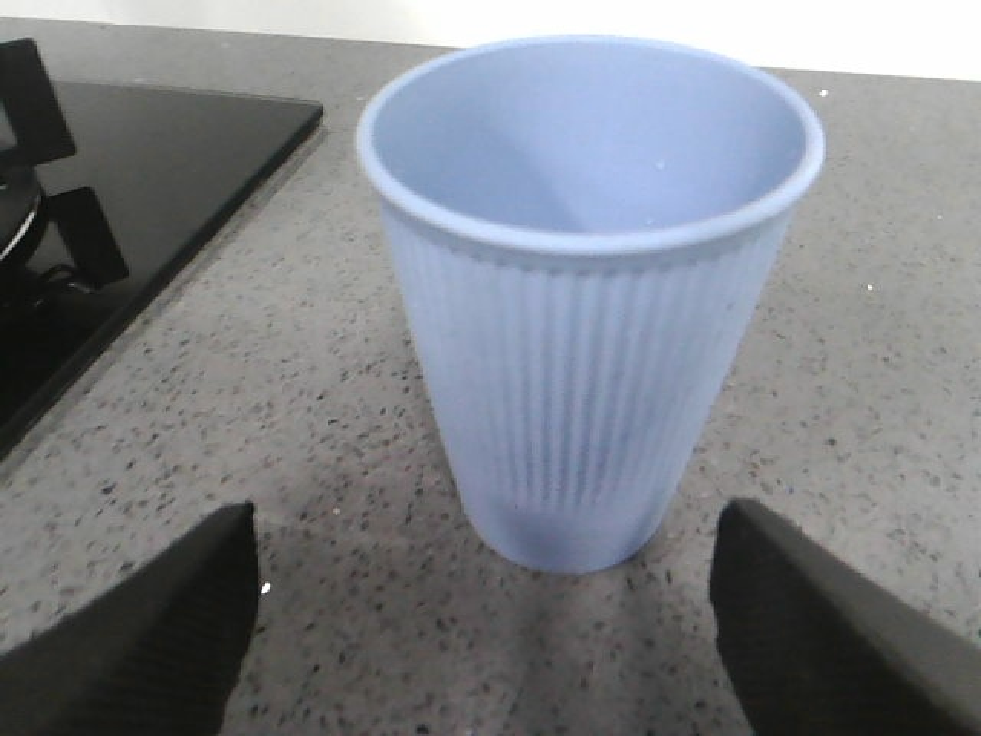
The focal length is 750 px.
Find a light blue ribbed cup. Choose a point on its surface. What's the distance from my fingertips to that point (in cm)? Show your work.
Where the fingertips would meet: at (500, 555), depth ~ 11.7 cm
Light blue ribbed cup: at (590, 192), depth ~ 18.6 cm
Ahead = object depth - fingertip depth = 18.6 - 11.7 = 6.9 cm
Right of the fingertips ~ 2.3 cm
Down from the fingertips ~ -7.1 cm
Total distance = sqrt(ahead**2 + right**2 + down**2) = sqrt(6.9**2 + 2.3**2 + (-7.1)**2) = 10.2 cm
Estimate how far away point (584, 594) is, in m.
0.184
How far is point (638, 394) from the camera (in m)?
0.136
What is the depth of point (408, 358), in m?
0.249
